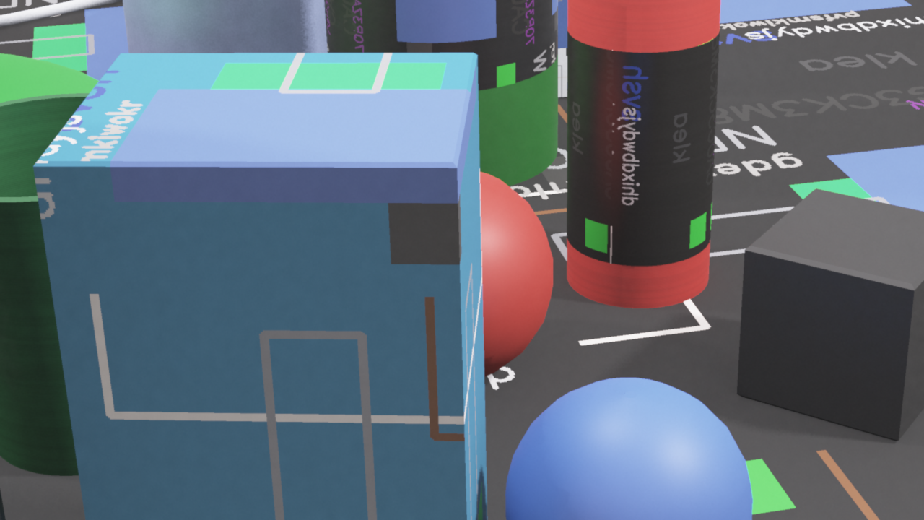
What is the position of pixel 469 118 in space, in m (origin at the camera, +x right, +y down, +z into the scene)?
(0.002, -0.029, 0.348)

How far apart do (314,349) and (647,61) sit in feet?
0.654

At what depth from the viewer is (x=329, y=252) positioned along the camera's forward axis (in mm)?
323

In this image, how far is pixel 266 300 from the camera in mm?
329

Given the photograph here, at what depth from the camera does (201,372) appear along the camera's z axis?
337 millimetres

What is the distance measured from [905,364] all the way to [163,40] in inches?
15.23

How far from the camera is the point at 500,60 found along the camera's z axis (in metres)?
0.600

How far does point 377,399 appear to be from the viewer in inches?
13.28

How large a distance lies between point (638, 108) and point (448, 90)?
0.164 m

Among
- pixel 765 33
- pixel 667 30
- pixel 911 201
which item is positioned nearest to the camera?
pixel 667 30

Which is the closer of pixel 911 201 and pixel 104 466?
pixel 104 466

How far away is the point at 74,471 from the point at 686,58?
8.41 inches

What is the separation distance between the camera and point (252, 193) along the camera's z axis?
0.319 m

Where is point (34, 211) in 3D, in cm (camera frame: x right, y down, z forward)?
(-10.4, -1.2, 40.7)

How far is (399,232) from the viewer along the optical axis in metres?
0.320

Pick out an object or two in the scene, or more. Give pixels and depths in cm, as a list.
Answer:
- cube [837,314]: 45.2 cm

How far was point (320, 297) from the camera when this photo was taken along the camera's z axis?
32.8cm

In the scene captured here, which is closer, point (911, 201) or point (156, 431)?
point (156, 431)
